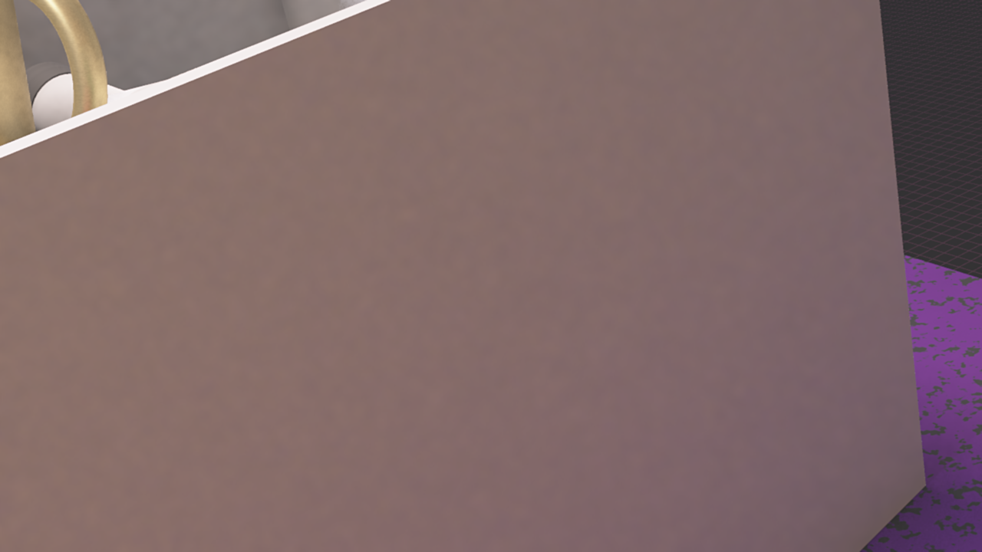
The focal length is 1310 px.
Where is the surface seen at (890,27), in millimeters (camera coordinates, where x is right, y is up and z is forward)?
(1240, 773, 4067)

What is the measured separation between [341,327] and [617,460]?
9.7 centimetres

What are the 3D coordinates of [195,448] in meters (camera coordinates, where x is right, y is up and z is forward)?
(-0.055, -0.032, 0.242)

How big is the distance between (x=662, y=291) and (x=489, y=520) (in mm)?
74

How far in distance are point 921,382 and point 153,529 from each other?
1.131 feet

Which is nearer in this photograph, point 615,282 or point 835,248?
point 615,282

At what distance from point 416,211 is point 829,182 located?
0.499ft

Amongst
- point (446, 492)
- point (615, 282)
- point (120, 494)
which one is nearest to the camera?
point (120, 494)

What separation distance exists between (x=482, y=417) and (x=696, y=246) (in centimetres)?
7.9

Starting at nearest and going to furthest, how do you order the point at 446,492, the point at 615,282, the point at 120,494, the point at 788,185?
the point at 120,494 → the point at 446,492 → the point at 615,282 → the point at 788,185

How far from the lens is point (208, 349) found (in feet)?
0.789

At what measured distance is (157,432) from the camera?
0.775 ft

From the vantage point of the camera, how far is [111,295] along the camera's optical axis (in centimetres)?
22.6

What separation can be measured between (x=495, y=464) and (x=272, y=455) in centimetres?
6.1

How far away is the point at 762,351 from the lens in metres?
0.363

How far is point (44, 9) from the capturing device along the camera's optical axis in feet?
1.246

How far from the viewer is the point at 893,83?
358.9cm

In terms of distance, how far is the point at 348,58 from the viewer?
25.2 cm

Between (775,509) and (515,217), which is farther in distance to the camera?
(775,509)

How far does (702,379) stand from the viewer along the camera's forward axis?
1.134ft

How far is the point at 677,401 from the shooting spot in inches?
13.38

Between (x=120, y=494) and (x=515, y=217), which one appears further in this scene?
(x=515, y=217)

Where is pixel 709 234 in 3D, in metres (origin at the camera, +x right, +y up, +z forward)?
(0.056, 0.011, 0.338)
